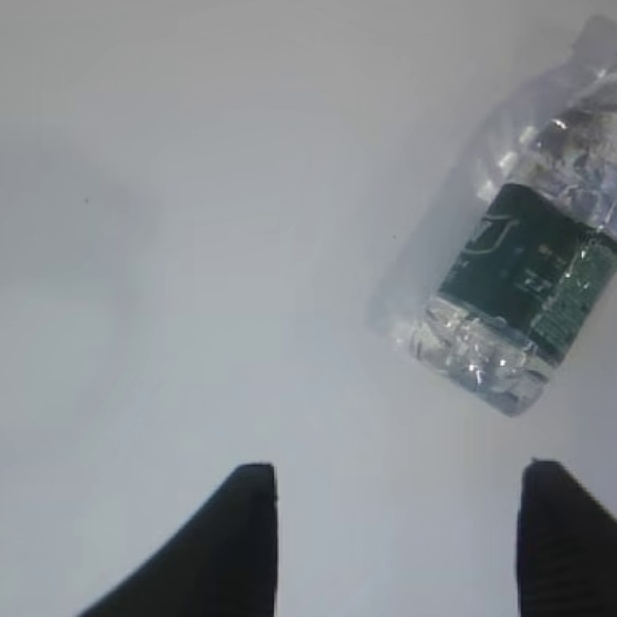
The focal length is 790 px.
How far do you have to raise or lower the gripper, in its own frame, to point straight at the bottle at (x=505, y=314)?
3.9 cm down
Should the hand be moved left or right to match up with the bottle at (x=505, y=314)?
right
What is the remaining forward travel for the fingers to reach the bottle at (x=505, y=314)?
18.7 cm
